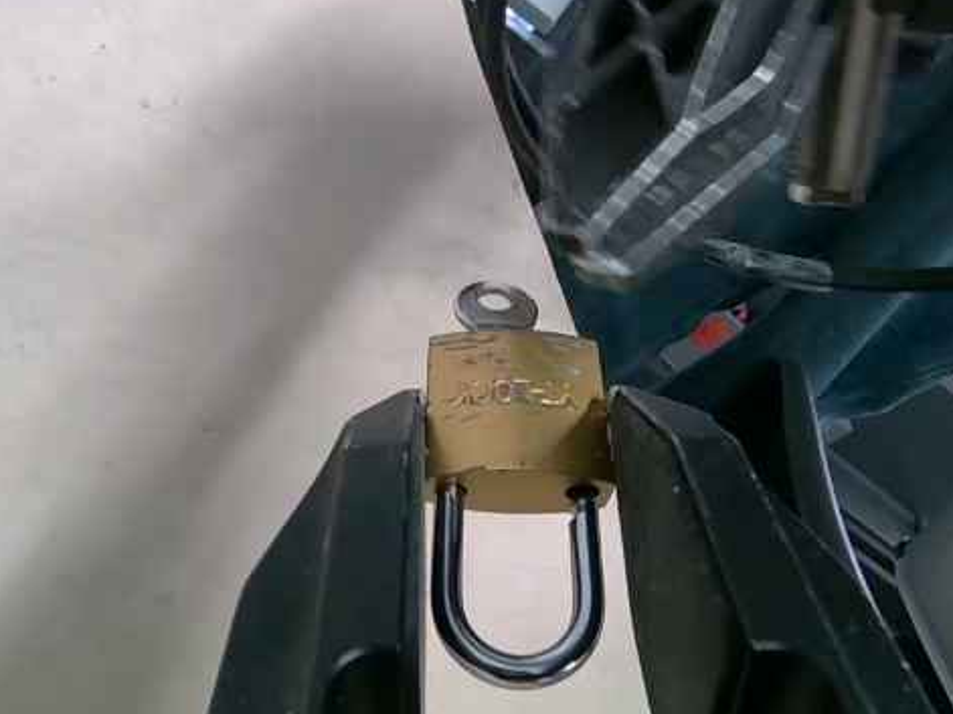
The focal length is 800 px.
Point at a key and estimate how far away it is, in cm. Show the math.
Location: (496, 304)
Edge pixels: (454, 306), (537, 306)
Apparent size = 537 - 454 = 83 px
Physical size ≈ 1.2 cm
Distance from the camera = focal length * physical size / apparent size = 800 * 1.2 / 83 = 11.6 cm
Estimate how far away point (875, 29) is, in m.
0.11
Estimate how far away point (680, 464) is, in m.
0.08
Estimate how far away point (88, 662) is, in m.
0.12
